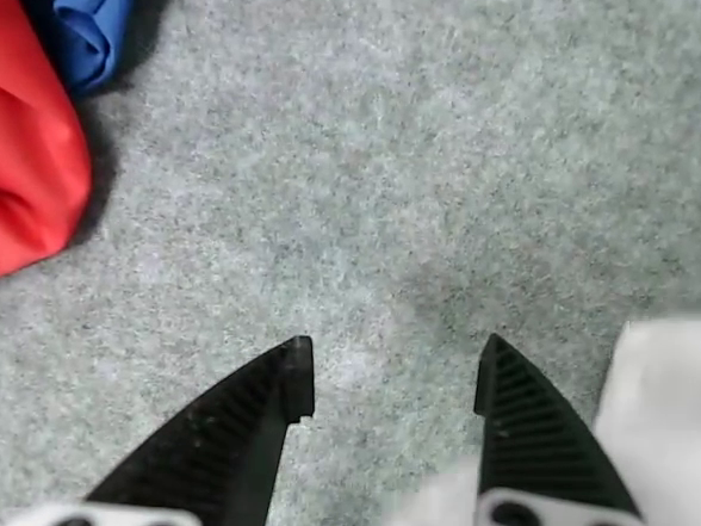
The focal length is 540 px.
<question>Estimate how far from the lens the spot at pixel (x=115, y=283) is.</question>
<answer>16.7 cm</answer>
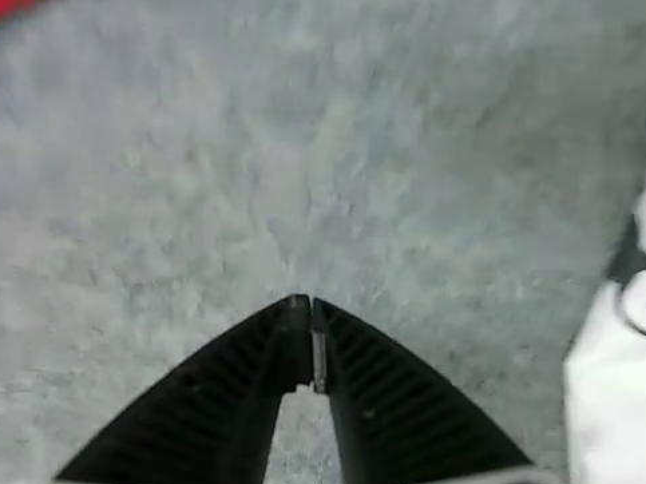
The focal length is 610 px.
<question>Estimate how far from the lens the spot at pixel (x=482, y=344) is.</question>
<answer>19.8 cm</answer>
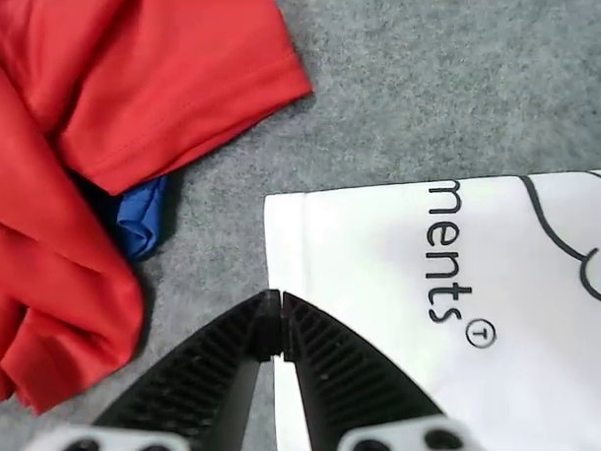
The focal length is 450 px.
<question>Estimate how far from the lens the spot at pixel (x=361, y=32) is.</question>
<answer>20.2 cm</answer>
